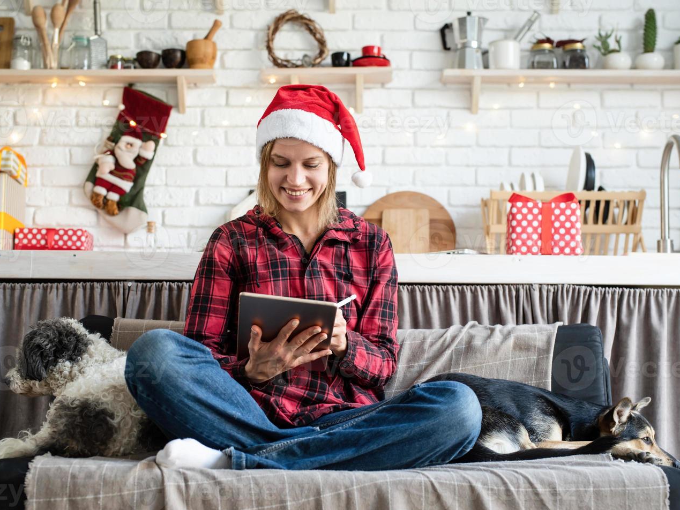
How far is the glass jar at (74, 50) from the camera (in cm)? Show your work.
Edge pixels: (75, 35), (75, 69)
Actual size parallel to the image plane ≈ 13.8 cm
Size in pixels = 69 - 35 = 34 px
Focal length ≈ 710 px
Depth = focal length * actual size / size in pixels = 710 * 13.8 / 34 = 288.2 cm
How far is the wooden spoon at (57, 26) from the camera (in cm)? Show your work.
Edge pixels: (63, 0), (52, 67)
Actual size parallel to the image plane ≈ 27.9 cm
Size in pixels = sqrt((63 - 52)^2 + (67 - 0)^2) = 68 px
Depth = focal length * actual size / size in pixels = 710 * 27.9 / 68 = 291.3 cm
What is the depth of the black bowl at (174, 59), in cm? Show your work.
Edge pixels: (161, 58), (185, 58)
Actual size parallel to the image plane ≈ 10.0 cm
Size in pixels = 185 - 161 = 24 px
Depth = focal length * actual size / size in pixels = 710 * 10.0 / 24 = 295.8 cm
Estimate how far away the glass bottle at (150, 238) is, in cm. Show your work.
Edge pixels: (151, 220), (150, 251)
Actual size parallel to the image plane ≈ 12.8 cm
Size in pixels = sqrt((151 - 150)^2 + (251 - 220)^2) = 31 px
Depth = focal length * actual size / size in pixels = 710 * 12.8 / 31 = 293.2 cm
